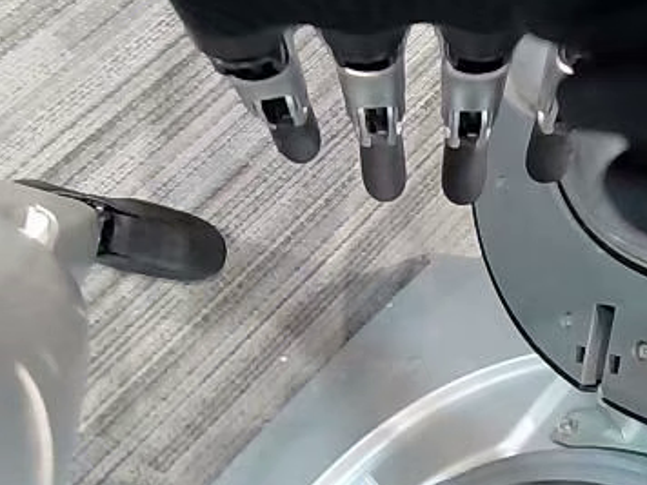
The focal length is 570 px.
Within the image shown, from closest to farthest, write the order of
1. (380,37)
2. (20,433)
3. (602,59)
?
1. (602,59)
2. (380,37)
3. (20,433)

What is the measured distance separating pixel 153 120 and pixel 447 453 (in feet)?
1.32

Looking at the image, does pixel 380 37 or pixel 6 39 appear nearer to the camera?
pixel 380 37

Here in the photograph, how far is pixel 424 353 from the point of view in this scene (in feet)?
1.59

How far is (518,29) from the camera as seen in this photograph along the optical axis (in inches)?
3.10

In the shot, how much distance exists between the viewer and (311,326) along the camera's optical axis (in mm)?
631

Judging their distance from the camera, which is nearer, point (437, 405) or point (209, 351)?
point (437, 405)

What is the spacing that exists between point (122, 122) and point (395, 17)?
0.53m

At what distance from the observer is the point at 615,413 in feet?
1.02

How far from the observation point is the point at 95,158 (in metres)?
0.57

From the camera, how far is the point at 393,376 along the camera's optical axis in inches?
19.24

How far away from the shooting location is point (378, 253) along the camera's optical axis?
25.39 inches

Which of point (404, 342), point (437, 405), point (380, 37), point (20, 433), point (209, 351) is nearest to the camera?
point (380, 37)

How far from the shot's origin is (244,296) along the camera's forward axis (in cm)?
60.9

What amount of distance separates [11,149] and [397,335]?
1.218 feet

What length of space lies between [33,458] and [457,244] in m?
0.47

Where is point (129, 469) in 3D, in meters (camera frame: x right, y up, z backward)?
(-0.185, -0.224, -0.594)

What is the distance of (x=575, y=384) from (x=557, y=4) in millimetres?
312

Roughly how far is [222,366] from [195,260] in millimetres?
119

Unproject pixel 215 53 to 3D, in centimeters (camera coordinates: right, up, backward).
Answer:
(-1.9, 3.4, -11.1)

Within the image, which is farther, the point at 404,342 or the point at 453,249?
the point at 453,249

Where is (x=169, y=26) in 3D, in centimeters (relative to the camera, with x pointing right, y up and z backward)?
(-13.5, 19.8, -57.2)

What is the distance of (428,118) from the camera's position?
0.65 meters
